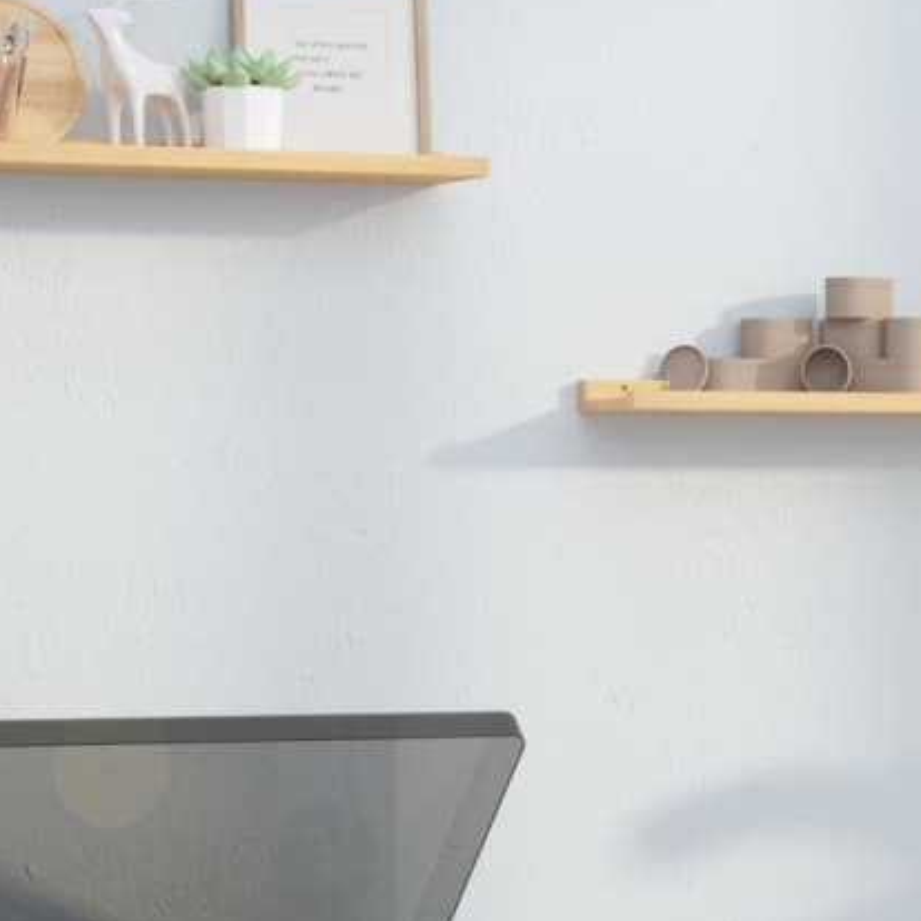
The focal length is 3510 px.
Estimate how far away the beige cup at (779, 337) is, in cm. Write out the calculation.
Edges: (736, 337), (811, 337)
Real span: about 7.8 cm
Apparent span = 811 - 736 = 75 px
Depth = focal length * real span / apparent span = 3510 * 7.8 / 75 = 365.0 cm
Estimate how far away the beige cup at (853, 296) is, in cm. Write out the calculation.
Edges: (821, 298), (894, 298)
Real span: about 7.7 cm
Apparent span = 894 - 821 = 73 px
Depth = focal length * real span / apparent span = 3510 * 7.7 / 73 = 370.2 cm
